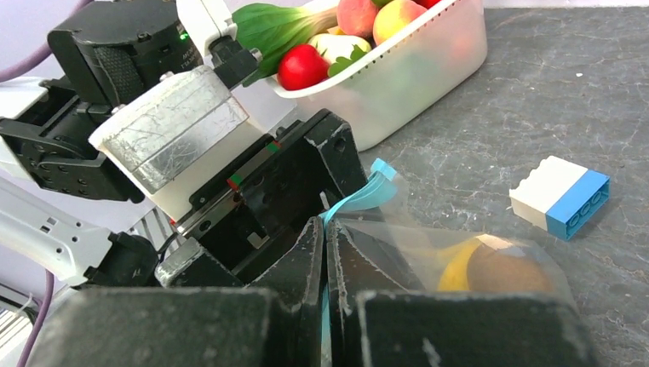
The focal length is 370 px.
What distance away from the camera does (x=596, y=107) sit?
0.425m

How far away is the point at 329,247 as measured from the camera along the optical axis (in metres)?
0.112

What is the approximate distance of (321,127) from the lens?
0.177m

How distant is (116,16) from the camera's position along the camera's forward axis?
18.5cm

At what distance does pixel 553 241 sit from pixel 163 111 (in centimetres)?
36.5

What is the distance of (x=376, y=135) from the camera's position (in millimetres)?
548

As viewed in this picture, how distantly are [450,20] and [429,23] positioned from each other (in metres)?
0.038

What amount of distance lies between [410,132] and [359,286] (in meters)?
0.496

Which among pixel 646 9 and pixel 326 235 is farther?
pixel 646 9

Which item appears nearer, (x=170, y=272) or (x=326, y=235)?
(x=326, y=235)

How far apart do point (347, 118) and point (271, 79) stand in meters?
0.141

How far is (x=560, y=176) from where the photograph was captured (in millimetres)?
355

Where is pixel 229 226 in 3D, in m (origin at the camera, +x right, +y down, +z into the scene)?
(-0.047, 0.021, 0.182)

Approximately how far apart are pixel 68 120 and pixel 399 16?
0.391m

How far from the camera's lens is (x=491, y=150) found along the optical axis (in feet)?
1.499

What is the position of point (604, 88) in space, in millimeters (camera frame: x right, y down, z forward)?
(340, -116, 438)

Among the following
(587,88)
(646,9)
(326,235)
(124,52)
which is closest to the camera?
(326,235)

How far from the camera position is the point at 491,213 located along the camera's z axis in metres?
0.401

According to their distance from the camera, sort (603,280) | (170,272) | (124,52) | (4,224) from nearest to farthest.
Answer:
(170,272) < (124,52) < (603,280) < (4,224)

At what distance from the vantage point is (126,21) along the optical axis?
0.181m

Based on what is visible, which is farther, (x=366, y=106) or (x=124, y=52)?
(x=366, y=106)

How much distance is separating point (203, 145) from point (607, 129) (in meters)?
0.448

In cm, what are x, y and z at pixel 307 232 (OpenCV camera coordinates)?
(-0.6, 1.6, 12.5)
